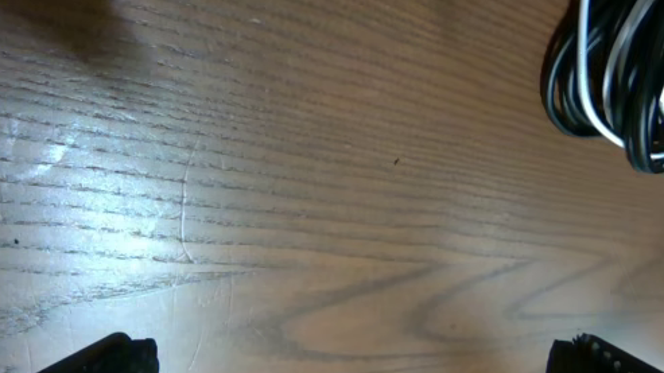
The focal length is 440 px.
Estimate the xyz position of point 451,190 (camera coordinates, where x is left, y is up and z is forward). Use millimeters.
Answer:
(-59, -2, 213)

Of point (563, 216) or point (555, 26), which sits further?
point (563, 216)

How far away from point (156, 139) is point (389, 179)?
0.096m

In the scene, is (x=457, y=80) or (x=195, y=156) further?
(x=457, y=80)

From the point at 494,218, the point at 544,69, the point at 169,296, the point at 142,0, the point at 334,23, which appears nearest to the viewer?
the point at 142,0

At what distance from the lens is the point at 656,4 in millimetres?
171

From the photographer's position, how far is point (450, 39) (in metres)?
0.167

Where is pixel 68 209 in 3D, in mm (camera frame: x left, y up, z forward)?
(83, -7, 141)

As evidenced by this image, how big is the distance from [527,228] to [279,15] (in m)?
0.198

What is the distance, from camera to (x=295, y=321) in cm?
21.5

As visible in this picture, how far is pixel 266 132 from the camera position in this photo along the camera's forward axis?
0.156 meters

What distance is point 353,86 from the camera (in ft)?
0.527

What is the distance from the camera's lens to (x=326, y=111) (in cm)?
16.1

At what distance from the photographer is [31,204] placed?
0.136 m

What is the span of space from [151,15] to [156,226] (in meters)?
0.071

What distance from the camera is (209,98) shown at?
142mm

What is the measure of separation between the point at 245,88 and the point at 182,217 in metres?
0.052

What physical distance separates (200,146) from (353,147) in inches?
2.30

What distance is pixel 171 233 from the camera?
0.528 feet

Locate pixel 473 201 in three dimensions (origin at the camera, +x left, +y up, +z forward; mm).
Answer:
(-74, -8, 224)

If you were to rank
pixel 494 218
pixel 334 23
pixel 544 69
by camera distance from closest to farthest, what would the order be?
pixel 334 23
pixel 544 69
pixel 494 218

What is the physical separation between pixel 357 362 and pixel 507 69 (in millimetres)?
182

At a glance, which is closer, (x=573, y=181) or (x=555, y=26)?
(x=555, y=26)
